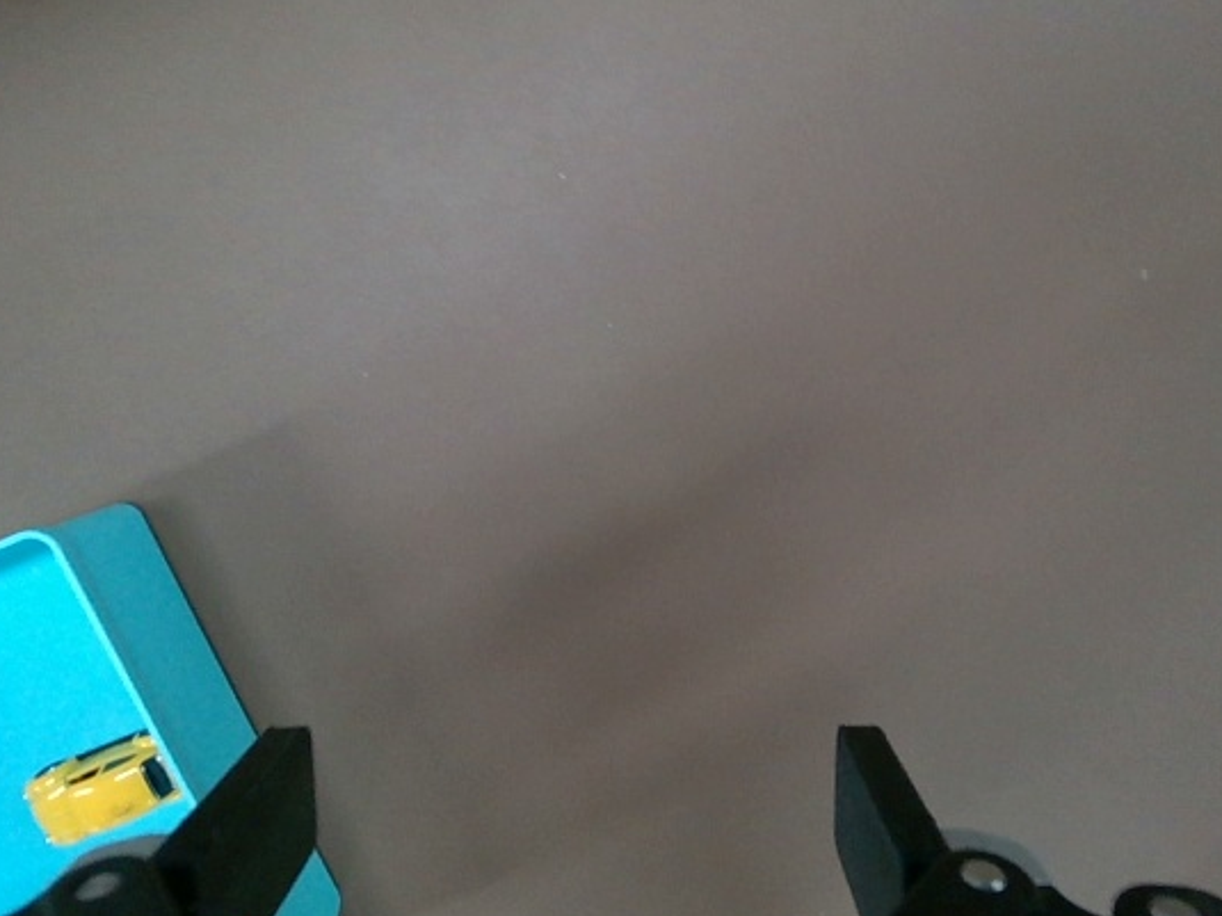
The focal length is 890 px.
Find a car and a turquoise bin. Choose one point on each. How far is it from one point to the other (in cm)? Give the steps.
Car: pixel (94, 791), depth ≈ 52.1 cm
Turquoise bin: pixel (55, 643), depth ≈ 54.2 cm
Offset in the image plane ≈ 9.0 cm
Depth offset = 54.2 - 52.1 = 2.1 cm
Distance = √(offset in the image plane² + depth offset²) = √(9.0² + 2.1²) = 9.2 cm
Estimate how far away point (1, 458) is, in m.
0.522
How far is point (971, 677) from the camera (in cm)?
59.2
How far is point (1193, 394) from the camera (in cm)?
57.3
